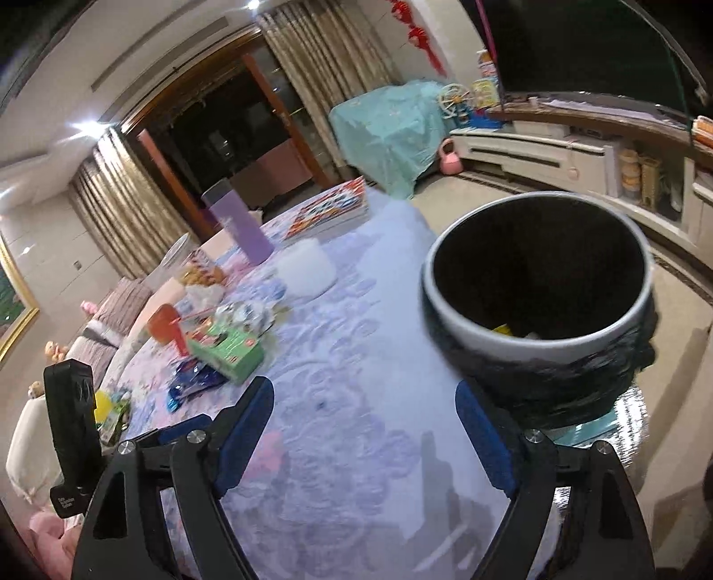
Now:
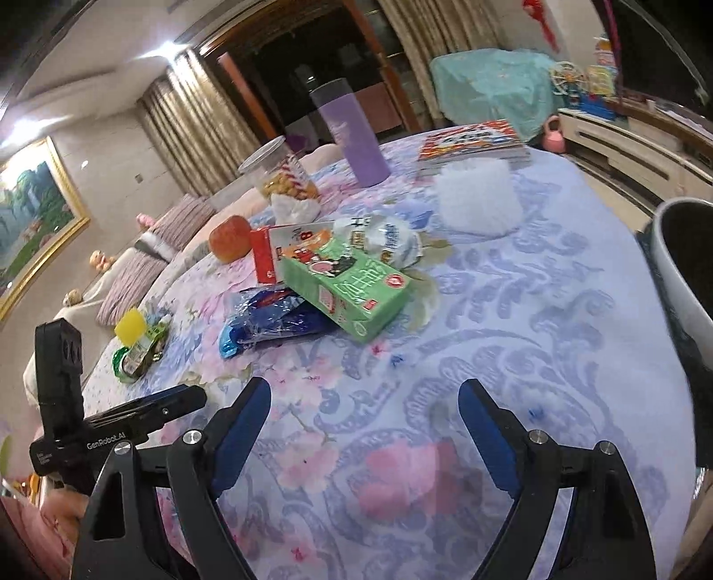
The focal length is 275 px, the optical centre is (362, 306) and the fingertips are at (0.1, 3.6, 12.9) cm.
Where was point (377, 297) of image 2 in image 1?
[238, 354]
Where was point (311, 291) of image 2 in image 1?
[206, 357]
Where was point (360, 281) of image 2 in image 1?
[230, 347]
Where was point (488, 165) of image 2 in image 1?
[305, 247]
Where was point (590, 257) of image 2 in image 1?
[374, 294]
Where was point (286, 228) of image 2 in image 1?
[190, 318]
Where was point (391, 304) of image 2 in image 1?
[247, 357]
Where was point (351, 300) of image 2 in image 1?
[223, 359]
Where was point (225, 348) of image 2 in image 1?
[170, 405]
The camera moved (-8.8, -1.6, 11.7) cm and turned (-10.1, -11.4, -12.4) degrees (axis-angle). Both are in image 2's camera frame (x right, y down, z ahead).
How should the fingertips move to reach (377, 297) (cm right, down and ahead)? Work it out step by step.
Same point in image 1: (238, 354)
Lens distortion: too large to triangulate
Depth by eye ≈ 17.3 cm
Right of the camera = (x - centre x) × depth / focal length = (377 - 362) × 17.3 / 275 = 0.9 cm
Down from the camera = (y - centre y) × depth / focal length = (297 - 306) × 17.3 / 275 = -0.6 cm
From the fingertips = (right, down, depth) - fingertips = (0.9, -0.6, 17.3) - (0.1, 3.6, 12.9) = (0.8, -4.2, 4.4) cm
Would the fingertips close on that exact spot? no
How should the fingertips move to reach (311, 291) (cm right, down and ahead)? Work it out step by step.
Same point in image 1: (206, 357)
Lens distortion: too large to triangulate
Depth by eye ≈ 18.6 cm
Right of the camera = (x - centre x) × depth / focal length = (311 - 362) × 18.6 / 275 = -3.4 cm
Down from the camera = (y - centre y) × depth / focal length = (291 - 306) × 18.6 / 275 = -1.0 cm
From the fingertips = (right, down, depth) - fingertips = (-3.4, -1.0, 18.6) - (0.1, 3.6, 12.9) = (-3.5, -4.6, 5.7) cm
Would the fingertips close on that exact spot? no
